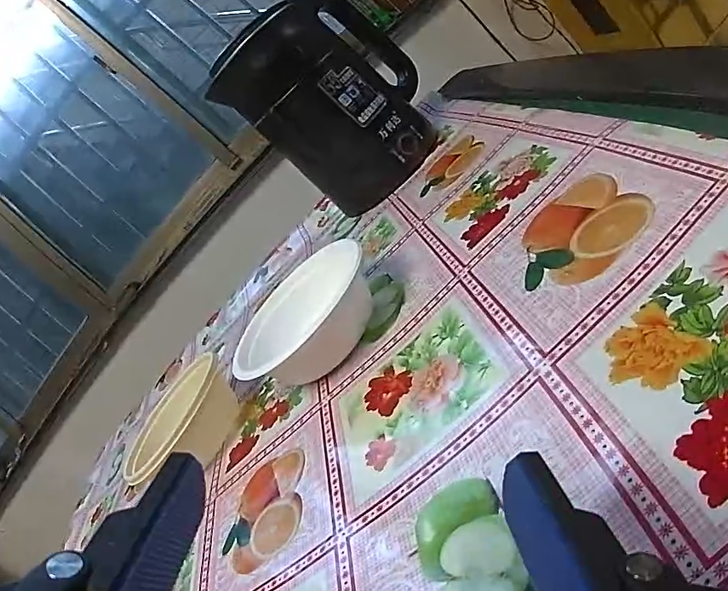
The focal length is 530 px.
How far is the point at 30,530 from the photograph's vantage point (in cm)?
155.6

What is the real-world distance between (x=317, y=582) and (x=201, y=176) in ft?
4.816

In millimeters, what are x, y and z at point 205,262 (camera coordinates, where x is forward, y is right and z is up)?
(1408, -438, 93)

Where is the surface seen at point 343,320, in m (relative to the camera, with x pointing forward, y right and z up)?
(0.341, -0.013, -0.016)

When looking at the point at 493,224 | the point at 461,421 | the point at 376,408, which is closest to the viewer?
the point at 461,421

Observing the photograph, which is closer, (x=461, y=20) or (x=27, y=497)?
(x=461, y=20)

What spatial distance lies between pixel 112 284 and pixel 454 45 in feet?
4.119

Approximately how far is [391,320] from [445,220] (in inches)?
3.86

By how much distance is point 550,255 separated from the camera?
26.2 cm

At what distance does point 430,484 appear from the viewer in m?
0.213

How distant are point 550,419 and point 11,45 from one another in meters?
1.848

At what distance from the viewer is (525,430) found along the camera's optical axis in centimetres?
19.4

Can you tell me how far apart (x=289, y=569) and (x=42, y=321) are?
173.6 centimetres

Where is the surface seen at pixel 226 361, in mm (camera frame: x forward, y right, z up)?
(607, -163, -78)

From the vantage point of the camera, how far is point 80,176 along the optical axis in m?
1.471

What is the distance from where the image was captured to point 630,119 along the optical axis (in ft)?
0.950

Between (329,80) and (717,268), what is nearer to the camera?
(717,268)

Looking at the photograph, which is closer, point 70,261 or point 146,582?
point 146,582

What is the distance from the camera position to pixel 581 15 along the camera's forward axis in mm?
1234

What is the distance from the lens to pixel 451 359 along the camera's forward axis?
270mm

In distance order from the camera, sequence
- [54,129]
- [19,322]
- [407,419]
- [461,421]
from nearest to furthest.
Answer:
1. [461,421]
2. [407,419]
3. [54,129]
4. [19,322]

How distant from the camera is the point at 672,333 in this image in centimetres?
16.5

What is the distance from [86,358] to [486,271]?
4.899 ft
